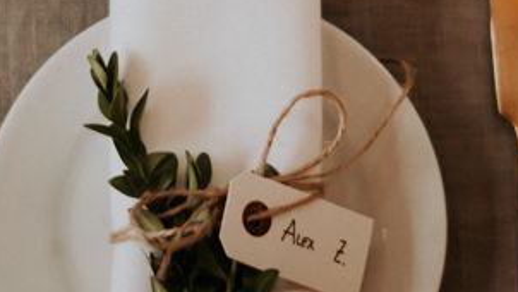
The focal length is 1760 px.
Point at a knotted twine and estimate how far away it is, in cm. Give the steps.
Pixel: (216, 194)
Endpoints: (110, 239), (415, 78)
Size in the image = √((415 − 110)² + (239 − 78)²) = 345 px
True size ≈ 10.9 cm
Distance from the camera = focal length × true size ÷ size in the image = 1760 × 10.9 ÷ 345 = 55.6 cm
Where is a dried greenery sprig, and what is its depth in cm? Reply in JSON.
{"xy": [194, 270], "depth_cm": 55.9}
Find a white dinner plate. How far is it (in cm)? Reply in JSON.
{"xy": [76, 227], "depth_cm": 59.5}
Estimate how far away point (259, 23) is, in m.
0.582
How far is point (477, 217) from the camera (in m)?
0.615
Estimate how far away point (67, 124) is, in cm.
59.9
